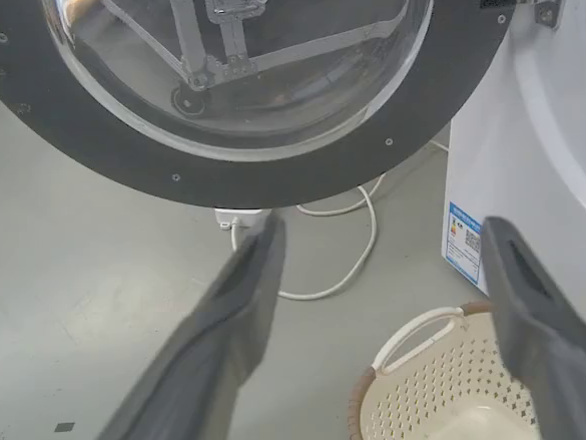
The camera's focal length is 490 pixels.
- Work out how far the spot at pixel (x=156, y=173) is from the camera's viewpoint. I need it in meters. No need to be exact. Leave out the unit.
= 0.48
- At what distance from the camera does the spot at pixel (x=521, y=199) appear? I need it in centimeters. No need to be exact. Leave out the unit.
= 53
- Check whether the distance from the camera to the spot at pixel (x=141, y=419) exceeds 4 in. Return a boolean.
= False
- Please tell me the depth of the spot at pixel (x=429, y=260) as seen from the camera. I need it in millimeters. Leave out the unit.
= 776
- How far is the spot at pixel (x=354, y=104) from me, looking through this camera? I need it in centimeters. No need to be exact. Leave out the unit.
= 39
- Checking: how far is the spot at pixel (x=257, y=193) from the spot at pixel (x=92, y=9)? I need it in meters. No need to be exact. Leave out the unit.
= 0.22
